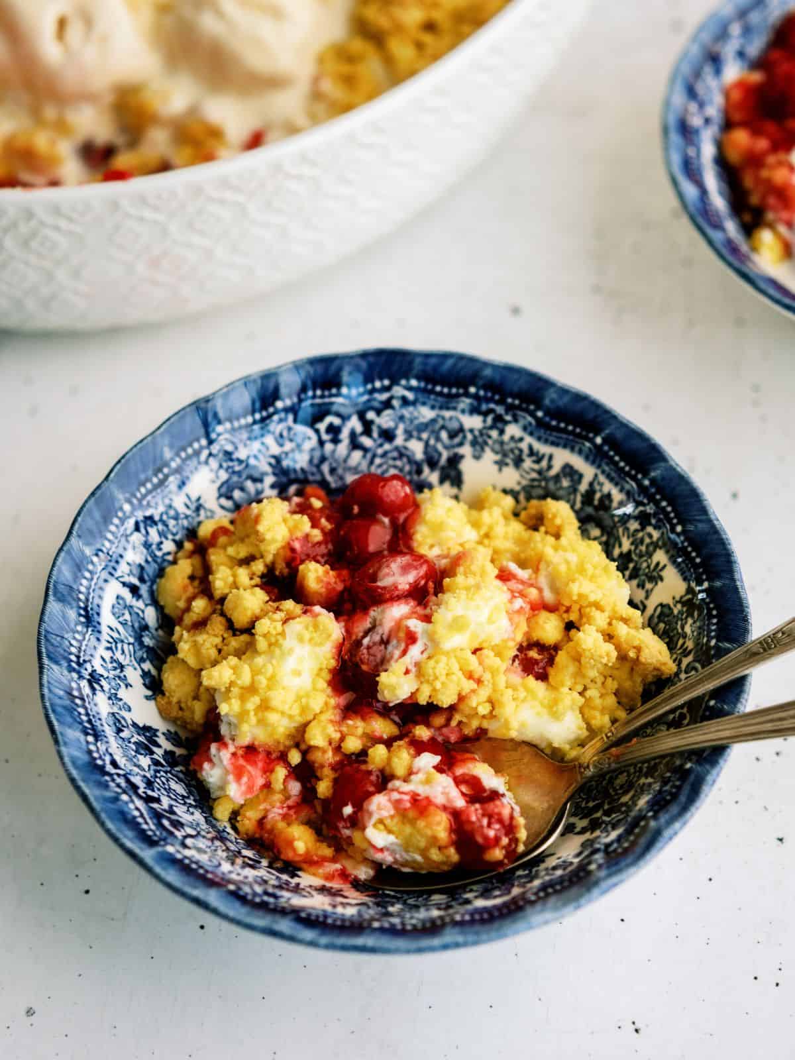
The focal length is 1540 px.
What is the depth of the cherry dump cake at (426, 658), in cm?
37.2
